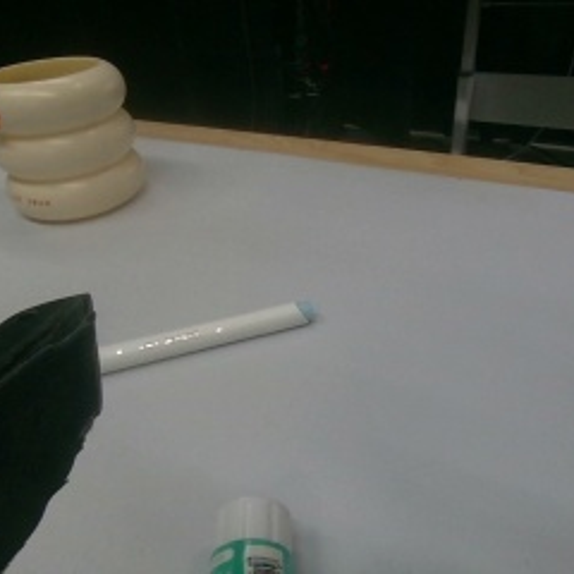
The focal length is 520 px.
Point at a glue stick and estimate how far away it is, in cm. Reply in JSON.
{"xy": [254, 539], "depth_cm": 15.0}
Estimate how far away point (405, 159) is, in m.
0.492
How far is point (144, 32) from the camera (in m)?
1.490
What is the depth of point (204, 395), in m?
0.233
